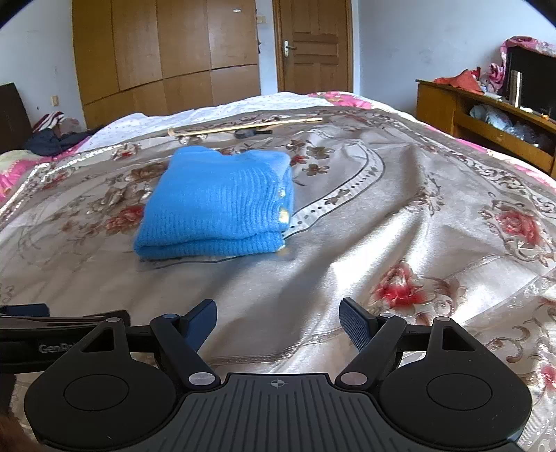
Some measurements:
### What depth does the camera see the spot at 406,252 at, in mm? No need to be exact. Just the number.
206

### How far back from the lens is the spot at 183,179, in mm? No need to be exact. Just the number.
299

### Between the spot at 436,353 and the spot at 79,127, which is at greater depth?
spot at 79,127

